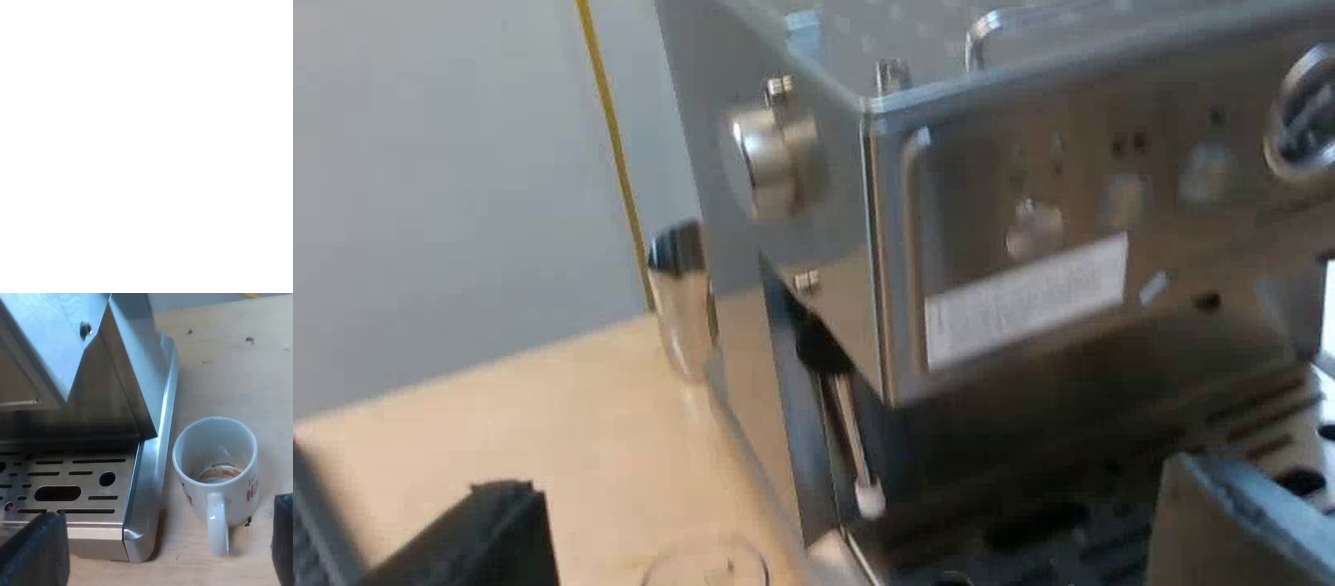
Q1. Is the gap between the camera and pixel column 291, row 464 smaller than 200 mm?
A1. no

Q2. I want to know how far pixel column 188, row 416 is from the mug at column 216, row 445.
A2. ~122 mm

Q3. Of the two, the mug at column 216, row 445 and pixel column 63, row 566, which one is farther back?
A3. the mug at column 216, row 445

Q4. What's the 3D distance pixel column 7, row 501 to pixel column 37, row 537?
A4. ~373 mm

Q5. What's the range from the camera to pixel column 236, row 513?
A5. ~382 mm

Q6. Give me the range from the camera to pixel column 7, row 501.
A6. ~434 mm

